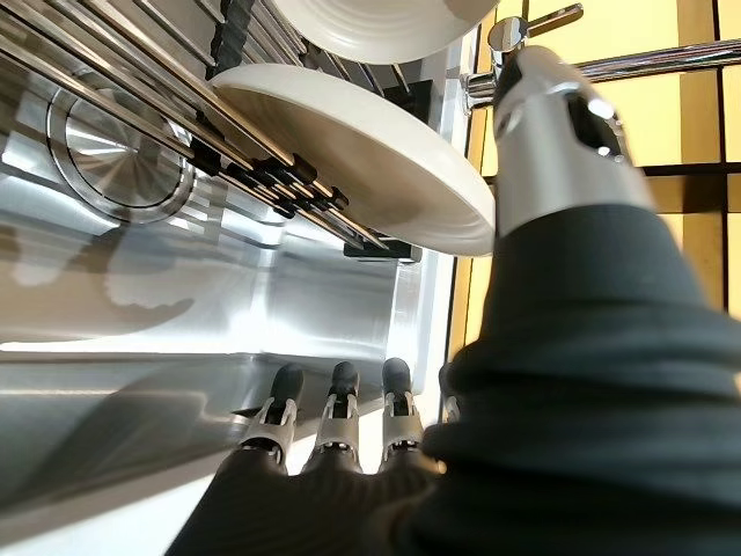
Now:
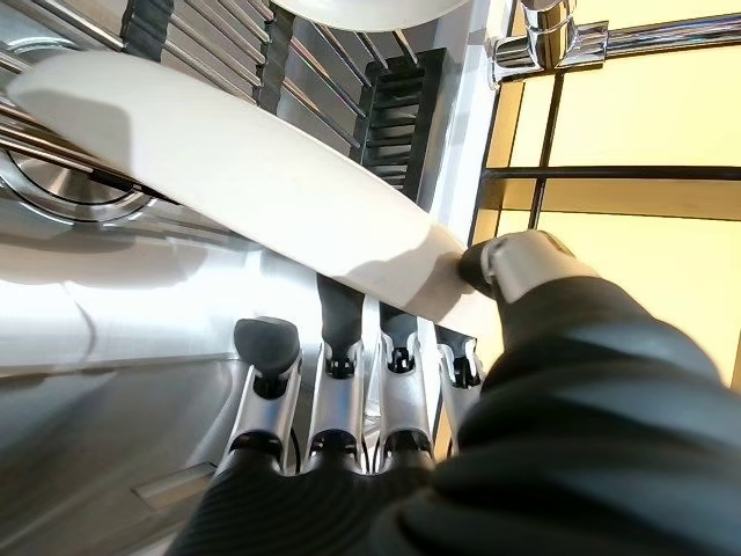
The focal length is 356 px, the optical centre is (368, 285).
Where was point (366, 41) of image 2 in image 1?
[368, 72]
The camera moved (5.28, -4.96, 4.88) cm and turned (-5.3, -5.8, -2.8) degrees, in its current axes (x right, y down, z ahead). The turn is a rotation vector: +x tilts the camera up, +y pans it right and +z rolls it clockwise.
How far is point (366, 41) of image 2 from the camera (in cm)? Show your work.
Same point in image 1: (368, 72)
Lens distortion: small
Corrected for the turn = (368, 72) rotated by (5.3, 5.8, 2.8) degrees = (417, 24)
Disparity in x = 417 - 366 = 51 px
Pixels from centre = 417 - 368 = 49 px
Depth = (focal length * move right - pixels from centre * move ahead) / disparity = (356 * 5.28 - 49 * 4.88) / 51 = (1879.68 - 239.12) / 51 = 1640.56 / 51 = 32.2 cm
